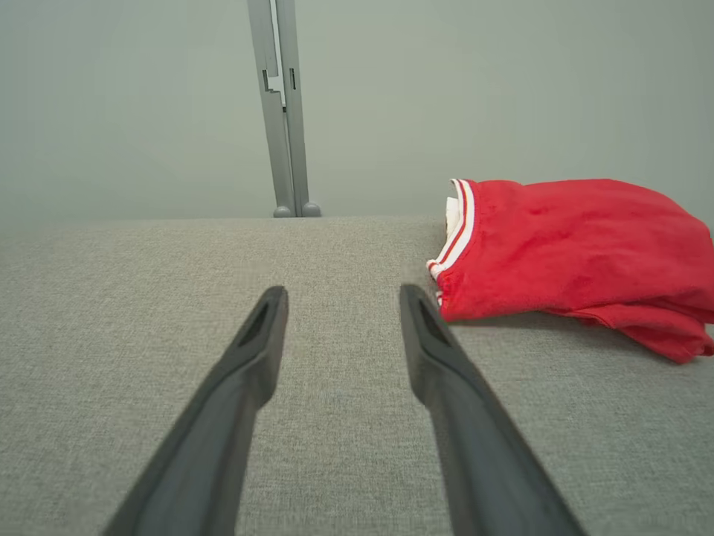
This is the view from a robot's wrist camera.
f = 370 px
The spot at (109, 150) vs the spot at (113, 33), which is nearer the lens?
the spot at (113, 33)

Compute the norm of the vector from the spot at (330, 248) to the spot at (320, 470). (in mm)
about 223mm

Give me the range from the camera to the spot at (320, 470). (in mm)
about 192mm

The spot at (469, 196) vs the spot at (268, 503): how much deeper into the scene is the first? (in mm)
about 188mm

Tell me the distance from the viewpoint to the spot at (330, 248). (in mm)
about 375mm

Along the viewing direction, how far away is the spot at (435, 197)? (in mm)
about 767mm

How far do you reckon the spot at (435, 197) is from the spot at (109, 150)? (in mm)
about 667mm

Distance from the spot at (469, 196) to the spot at (113, 33)? (in mm)
about 660mm

